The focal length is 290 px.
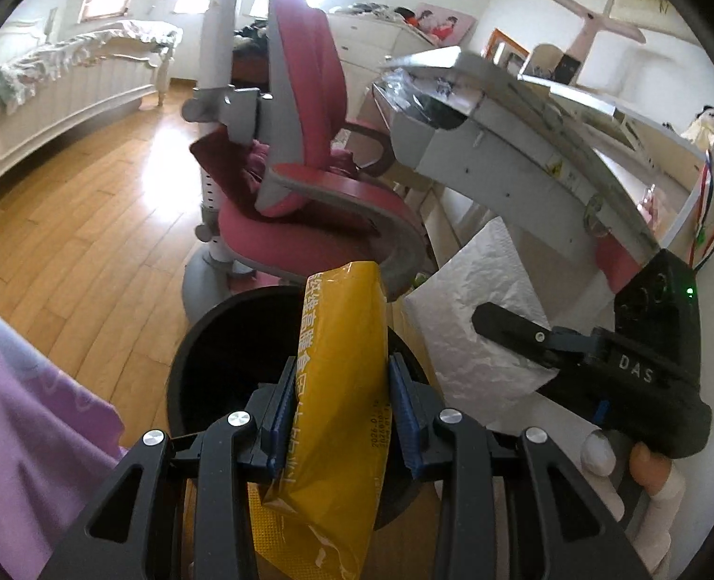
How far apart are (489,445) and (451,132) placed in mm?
306

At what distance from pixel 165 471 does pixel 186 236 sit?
110.0cm

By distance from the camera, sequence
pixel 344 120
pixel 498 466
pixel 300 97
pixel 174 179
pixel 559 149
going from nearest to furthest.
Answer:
pixel 498 466 → pixel 559 149 → pixel 300 97 → pixel 344 120 → pixel 174 179

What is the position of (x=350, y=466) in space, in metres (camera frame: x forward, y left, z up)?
(0.084, 0.002, -0.058)

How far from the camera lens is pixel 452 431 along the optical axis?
6.9cm

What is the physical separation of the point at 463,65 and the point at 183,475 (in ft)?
0.82

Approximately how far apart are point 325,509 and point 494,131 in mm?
282

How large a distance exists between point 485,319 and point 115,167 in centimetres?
170.5

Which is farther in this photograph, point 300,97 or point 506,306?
point 300,97

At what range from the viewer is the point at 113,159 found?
3.437ft

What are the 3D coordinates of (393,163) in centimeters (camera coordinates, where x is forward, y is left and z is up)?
(81.9, -11.2, 38.3)

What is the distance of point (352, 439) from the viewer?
89mm

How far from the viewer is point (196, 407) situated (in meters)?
0.24

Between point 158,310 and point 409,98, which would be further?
point 158,310

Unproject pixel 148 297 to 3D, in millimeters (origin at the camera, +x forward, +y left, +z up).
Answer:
(720, 631, -21)

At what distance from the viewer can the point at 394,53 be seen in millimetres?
1472

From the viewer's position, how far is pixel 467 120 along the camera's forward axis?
0.866ft

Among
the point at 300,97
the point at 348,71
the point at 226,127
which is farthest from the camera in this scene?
the point at 348,71

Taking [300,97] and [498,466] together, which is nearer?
[498,466]

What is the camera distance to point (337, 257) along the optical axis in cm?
47.1

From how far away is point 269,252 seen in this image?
1.576ft

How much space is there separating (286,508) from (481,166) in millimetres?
354

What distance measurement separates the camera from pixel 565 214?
32.2 centimetres
